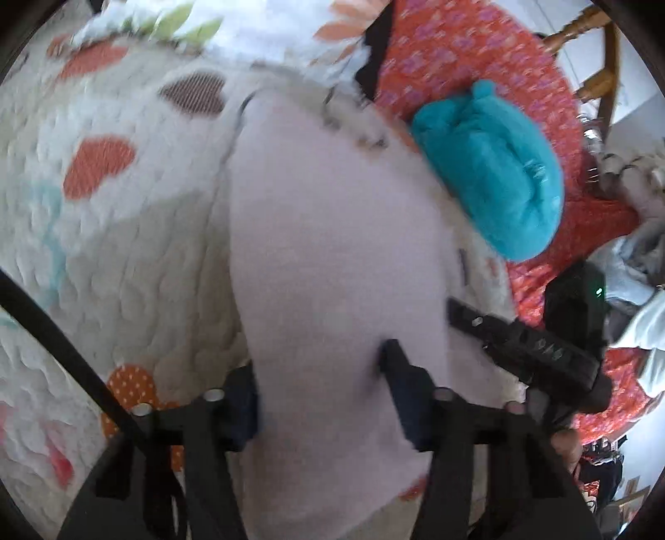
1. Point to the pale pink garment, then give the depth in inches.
332,233, 5.7 inches
